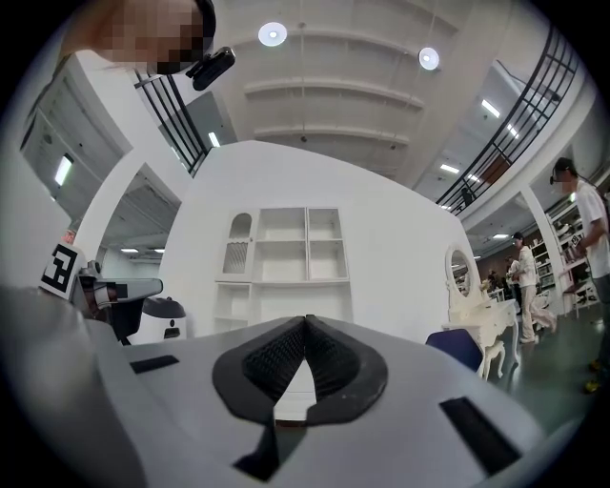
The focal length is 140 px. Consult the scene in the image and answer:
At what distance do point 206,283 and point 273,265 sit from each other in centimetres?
64.9

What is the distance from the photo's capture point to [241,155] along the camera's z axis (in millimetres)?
1880

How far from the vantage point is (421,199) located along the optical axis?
161.5cm

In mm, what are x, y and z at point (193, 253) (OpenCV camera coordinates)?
(-1148, 75, 1249)

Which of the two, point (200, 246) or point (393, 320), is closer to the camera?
point (393, 320)

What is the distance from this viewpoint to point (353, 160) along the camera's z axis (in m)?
5.01

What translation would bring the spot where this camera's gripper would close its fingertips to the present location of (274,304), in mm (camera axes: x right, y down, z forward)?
(-258, 427, 1005)

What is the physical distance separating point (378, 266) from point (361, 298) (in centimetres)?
34.2

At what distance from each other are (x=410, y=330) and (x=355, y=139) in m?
5.62

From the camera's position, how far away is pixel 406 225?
1422 millimetres

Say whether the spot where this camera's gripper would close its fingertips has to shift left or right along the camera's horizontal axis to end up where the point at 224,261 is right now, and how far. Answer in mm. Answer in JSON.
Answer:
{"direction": "left", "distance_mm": 604}

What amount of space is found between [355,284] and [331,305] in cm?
27.3

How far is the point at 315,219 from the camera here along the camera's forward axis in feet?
4.34

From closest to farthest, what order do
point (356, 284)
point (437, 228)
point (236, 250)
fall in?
1. point (236, 250)
2. point (356, 284)
3. point (437, 228)

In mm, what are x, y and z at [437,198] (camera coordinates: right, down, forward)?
(5875, -2106, 4936)

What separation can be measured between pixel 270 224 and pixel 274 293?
0.65 m

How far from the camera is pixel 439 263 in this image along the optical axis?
1.25 meters

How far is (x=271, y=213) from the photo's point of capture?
1236mm

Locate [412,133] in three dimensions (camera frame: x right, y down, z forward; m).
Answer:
(3.959, -4.196, 3.842)

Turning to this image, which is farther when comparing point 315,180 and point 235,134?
point 235,134

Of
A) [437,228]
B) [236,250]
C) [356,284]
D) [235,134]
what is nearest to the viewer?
[236,250]

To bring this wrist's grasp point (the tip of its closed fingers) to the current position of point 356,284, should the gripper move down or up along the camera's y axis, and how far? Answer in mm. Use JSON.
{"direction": "down", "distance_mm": 276}

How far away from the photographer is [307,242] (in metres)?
1.06

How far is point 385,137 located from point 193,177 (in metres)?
5.88

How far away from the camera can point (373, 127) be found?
12.786 ft

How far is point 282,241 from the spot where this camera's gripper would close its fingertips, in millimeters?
995
